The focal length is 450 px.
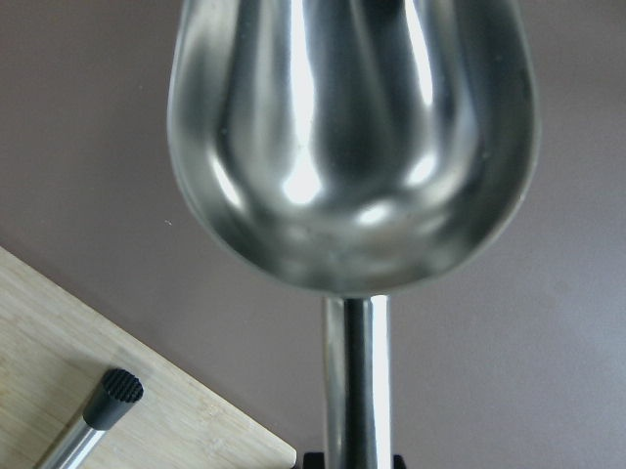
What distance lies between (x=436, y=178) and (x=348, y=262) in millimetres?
39

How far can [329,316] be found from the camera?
118mm

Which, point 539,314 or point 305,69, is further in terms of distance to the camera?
point 539,314

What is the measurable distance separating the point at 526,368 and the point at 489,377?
31mm

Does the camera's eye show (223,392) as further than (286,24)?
Yes

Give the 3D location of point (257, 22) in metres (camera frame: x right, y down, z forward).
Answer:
(-0.017, -0.063, 0.135)

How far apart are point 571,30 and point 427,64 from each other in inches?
9.65

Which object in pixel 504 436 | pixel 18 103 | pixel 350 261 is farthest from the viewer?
pixel 504 436

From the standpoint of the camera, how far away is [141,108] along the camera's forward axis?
1.040ft

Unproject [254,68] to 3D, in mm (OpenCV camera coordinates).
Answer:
(-18, -49, 135)

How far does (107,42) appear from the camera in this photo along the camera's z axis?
12.07 inches

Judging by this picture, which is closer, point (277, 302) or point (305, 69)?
point (305, 69)

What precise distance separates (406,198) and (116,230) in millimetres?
266

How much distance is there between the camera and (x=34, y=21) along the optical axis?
301mm

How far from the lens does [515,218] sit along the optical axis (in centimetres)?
34.4

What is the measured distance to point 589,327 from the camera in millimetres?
367

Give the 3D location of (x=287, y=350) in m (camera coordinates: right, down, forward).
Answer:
(-0.022, 0.094, 0.362)

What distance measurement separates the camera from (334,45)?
13.1 cm

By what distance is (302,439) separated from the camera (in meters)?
0.38

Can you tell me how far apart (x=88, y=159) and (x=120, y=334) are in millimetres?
133

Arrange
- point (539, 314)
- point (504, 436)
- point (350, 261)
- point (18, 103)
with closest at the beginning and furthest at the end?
point (350, 261) < point (18, 103) < point (539, 314) < point (504, 436)

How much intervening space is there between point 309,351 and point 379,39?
276mm

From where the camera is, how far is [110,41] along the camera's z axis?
307mm
